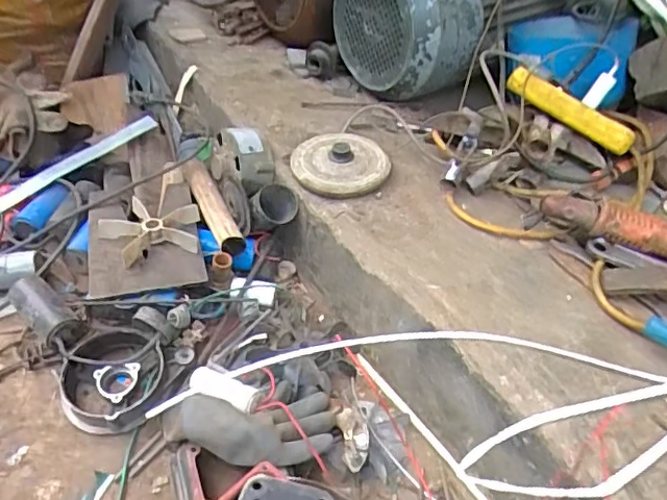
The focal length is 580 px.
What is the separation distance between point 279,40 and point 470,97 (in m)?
0.501

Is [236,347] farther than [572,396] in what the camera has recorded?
Yes

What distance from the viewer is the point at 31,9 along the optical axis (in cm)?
112.5

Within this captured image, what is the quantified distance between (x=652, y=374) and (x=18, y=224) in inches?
36.12

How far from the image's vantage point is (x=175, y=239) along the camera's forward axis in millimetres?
856

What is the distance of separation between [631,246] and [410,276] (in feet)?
0.866

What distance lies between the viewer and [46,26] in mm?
1157

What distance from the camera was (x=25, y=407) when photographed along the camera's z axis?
2.367 ft

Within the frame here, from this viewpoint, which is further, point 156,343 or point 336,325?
point 336,325

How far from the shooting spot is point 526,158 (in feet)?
2.672

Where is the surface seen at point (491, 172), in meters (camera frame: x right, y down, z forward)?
(0.222, -0.109, 0.821)

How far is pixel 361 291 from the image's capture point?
78.1cm

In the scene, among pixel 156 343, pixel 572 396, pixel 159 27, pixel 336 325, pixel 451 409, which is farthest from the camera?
pixel 159 27

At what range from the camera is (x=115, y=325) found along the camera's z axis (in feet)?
2.563

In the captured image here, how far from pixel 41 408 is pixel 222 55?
2.857 feet

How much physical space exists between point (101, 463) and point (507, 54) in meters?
0.778

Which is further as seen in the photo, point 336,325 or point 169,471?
point 336,325

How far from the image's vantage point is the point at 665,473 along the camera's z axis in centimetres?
51.6

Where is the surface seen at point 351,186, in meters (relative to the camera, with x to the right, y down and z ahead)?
(0.026, -0.090, 0.837)

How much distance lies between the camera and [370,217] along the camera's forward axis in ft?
2.624

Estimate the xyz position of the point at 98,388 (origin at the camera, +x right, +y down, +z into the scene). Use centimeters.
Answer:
(-29.7, 17.5, 73.9)

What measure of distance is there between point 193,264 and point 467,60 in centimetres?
52.8

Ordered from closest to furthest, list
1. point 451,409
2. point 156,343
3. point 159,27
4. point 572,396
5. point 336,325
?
point 572,396
point 451,409
point 156,343
point 336,325
point 159,27
